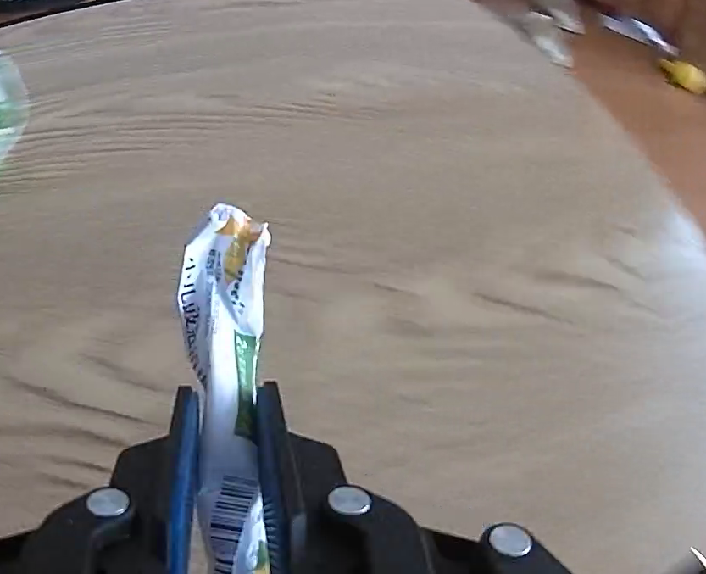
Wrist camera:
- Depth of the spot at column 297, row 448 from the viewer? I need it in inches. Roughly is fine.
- Approximately 4 in.
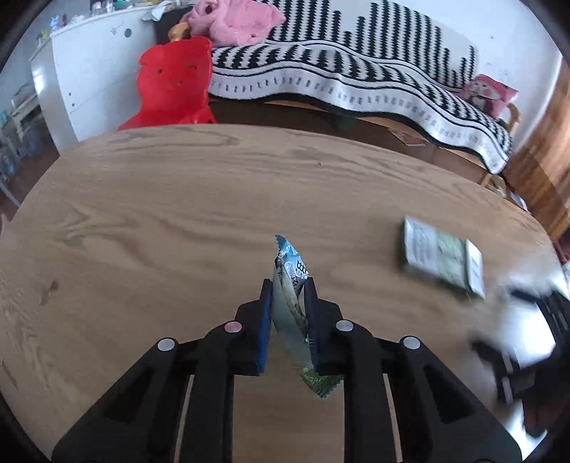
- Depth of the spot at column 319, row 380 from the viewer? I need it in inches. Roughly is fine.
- Approximately 3 in.
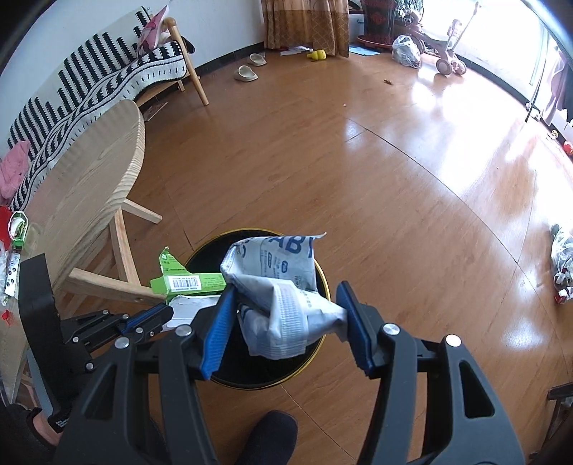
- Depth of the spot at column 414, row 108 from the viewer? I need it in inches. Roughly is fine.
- Approximately 33 in.
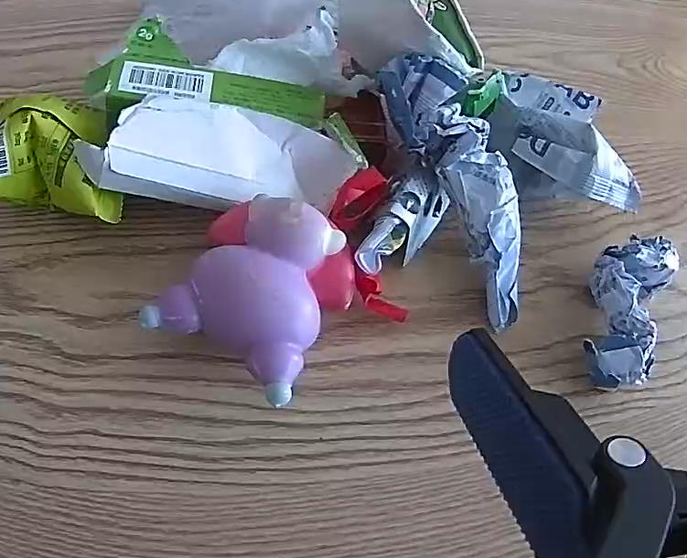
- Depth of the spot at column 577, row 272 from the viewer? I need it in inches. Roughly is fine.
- Approximately 11 in.
